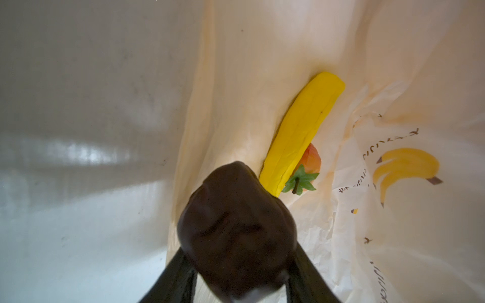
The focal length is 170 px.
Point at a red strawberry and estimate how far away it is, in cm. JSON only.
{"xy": [311, 162], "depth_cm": 20.4}
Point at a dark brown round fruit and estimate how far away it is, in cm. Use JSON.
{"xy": [236, 230], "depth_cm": 6.9}
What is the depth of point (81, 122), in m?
0.061
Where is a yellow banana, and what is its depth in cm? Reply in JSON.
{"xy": [302, 128], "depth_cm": 16.6}
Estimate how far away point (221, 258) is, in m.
0.068
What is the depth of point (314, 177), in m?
0.215
